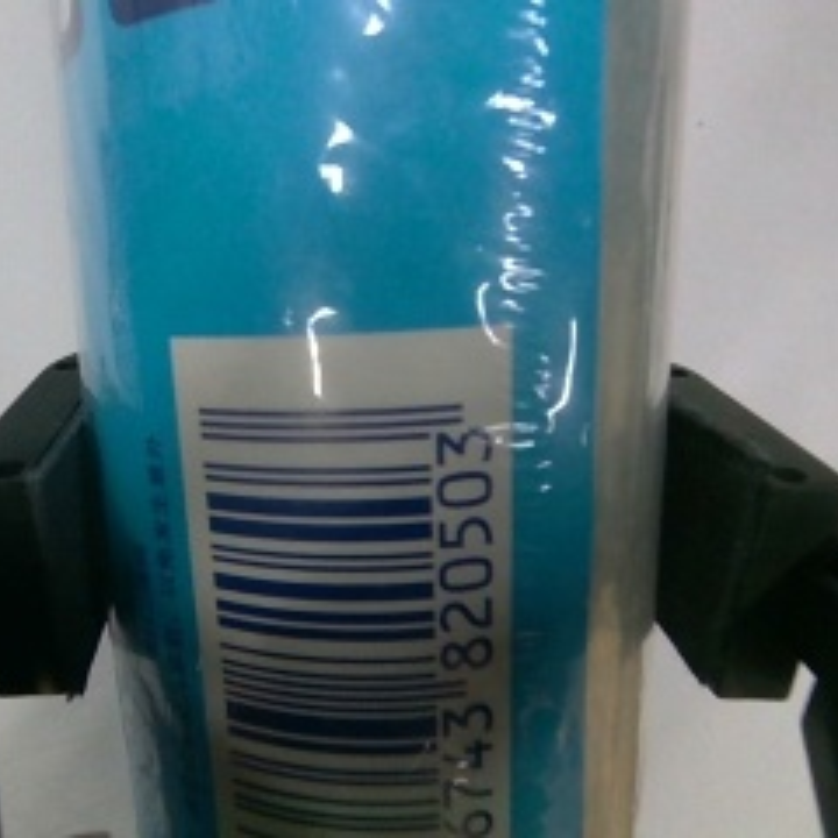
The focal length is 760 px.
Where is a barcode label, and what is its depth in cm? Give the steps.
Position in the image: (343, 427)
Edges: (197, 583), (508, 583)
Size in the image = 508 − 197 = 311 px
Real size ≈ 2.9 cm
Depth = focal length × real size / size in the image = 760 × 2.9 / 311 = 7.1 cm
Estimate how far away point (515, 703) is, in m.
0.073
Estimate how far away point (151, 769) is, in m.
0.085
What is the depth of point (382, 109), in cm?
6.0
